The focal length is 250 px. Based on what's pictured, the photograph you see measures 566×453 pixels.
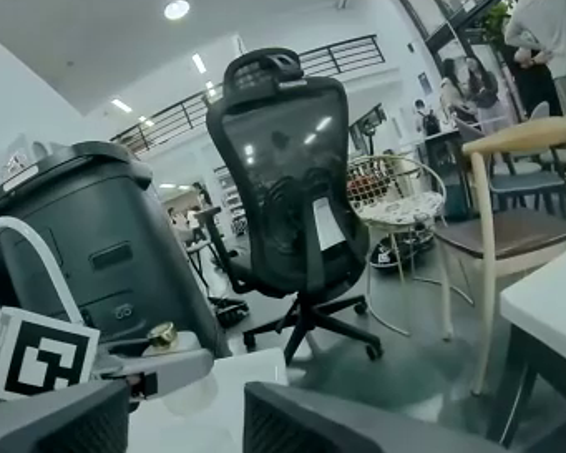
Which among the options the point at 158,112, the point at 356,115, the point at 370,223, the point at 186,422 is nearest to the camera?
the point at 186,422

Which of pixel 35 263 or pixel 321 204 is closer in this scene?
pixel 35 263

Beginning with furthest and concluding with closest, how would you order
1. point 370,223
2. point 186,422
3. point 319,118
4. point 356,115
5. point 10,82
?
point 356,115, point 10,82, point 370,223, point 319,118, point 186,422

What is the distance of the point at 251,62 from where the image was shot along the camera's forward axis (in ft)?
2.411

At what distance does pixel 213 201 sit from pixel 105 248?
434.2cm

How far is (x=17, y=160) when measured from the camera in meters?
0.476

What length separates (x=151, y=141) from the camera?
4915 mm

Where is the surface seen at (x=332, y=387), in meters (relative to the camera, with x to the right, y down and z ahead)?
(0.220, 0.576, 0.859)

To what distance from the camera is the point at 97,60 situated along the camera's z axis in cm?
377.1

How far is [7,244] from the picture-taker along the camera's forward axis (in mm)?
458

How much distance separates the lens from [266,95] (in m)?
0.715

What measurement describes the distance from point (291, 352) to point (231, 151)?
0.799 metres

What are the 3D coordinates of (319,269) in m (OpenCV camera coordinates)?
(0.119, 0.134, 0.827)

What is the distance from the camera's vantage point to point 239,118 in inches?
27.84

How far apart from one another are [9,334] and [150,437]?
9.43 inches

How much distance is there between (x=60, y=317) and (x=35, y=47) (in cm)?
574.8

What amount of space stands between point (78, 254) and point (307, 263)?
27.22 inches

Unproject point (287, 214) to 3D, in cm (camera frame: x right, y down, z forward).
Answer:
(1.7, -3.8, 86.1)

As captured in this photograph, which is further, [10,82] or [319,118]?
[10,82]

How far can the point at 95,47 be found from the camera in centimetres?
358.0

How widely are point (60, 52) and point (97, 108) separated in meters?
1.453

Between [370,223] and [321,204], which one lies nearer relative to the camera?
[321,204]

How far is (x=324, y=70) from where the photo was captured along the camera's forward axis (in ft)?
17.150
